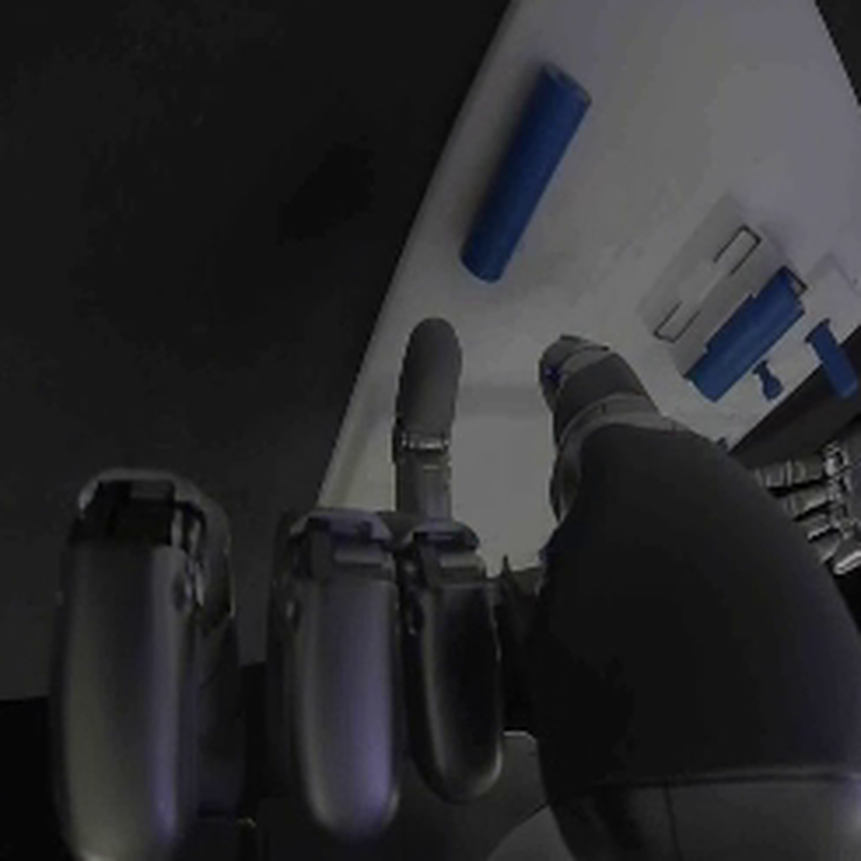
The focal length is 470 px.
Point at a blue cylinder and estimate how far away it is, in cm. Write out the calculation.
Location: (558, 106)
Edges: (473, 270), (569, 79)
Size in pixels = √((569 - 473)² + (270 - 79)²) = 214 px
Actual size ≈ 5.0 cm
Distance from the camera = focal length · actual size / size in pixels = 470 · 5.0 / 214 = 11.0 cm
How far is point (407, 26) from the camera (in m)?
0.091
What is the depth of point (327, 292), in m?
0.140
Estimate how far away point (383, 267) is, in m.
0.142
